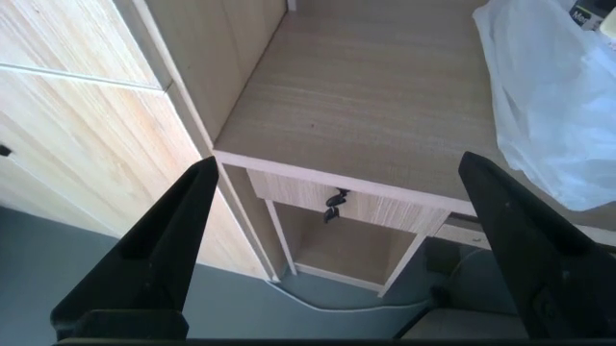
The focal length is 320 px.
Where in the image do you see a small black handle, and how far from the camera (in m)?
(335, 204), 0.425 m

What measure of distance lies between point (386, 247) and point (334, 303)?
238mm

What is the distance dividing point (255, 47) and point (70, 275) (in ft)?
3.66

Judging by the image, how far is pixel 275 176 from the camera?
44.8 centimetres

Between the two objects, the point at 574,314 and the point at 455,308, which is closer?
the point at 574,314

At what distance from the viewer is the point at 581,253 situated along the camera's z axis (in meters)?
0.08

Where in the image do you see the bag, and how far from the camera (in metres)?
[557, 106], 0.295 metres

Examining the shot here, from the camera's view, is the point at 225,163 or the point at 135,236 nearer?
the point at 135,236

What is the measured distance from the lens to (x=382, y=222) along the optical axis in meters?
0.49

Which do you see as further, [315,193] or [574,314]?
[315,193]

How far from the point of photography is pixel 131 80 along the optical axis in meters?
0.31

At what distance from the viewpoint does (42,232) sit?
1.20 metres

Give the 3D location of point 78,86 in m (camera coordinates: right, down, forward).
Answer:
(-0.246, -0.099, 0.337)

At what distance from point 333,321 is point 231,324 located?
0.31m

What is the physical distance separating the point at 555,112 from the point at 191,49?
1.195 feet

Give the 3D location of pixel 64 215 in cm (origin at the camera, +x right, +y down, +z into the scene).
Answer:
(-79.7, 12.2, 103.5)

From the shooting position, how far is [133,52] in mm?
279

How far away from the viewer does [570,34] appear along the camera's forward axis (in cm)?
30.2

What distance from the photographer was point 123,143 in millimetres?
422
